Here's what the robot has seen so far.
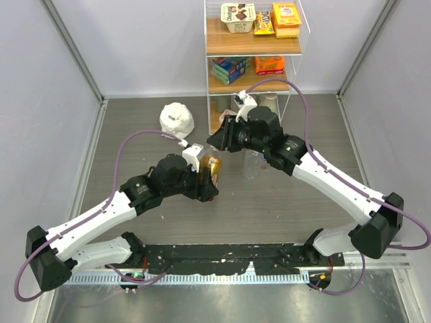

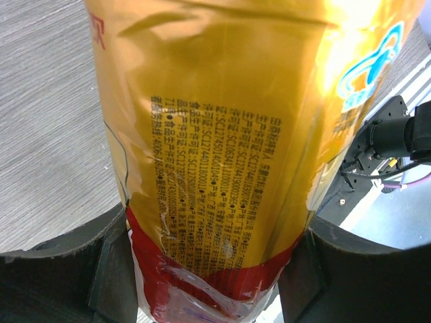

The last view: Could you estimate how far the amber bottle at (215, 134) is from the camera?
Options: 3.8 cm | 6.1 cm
6.1 cm
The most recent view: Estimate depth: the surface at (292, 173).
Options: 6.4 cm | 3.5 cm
6.4 cm
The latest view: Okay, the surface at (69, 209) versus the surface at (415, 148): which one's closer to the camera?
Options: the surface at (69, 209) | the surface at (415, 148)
the surface at (69, 209)
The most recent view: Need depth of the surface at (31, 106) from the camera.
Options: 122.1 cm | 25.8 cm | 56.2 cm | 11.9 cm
25.8 cm
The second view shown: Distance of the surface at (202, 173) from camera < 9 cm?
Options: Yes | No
Yes
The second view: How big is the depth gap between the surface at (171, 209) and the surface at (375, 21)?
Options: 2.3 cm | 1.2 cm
2.3 cm
